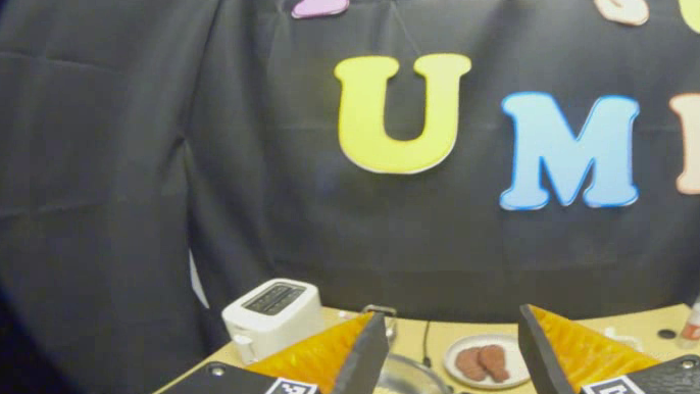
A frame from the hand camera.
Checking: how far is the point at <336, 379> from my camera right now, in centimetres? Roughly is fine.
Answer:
That's 10 cm.
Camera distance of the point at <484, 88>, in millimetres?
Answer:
I'd say 699 mm.
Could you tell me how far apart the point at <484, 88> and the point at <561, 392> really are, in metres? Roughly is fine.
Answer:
0.78 m
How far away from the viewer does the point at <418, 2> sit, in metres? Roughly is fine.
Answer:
Somewhere near 0.72 m.
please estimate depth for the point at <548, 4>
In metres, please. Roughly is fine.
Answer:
Depth: 0.60 m.
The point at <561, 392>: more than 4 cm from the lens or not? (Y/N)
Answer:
Y
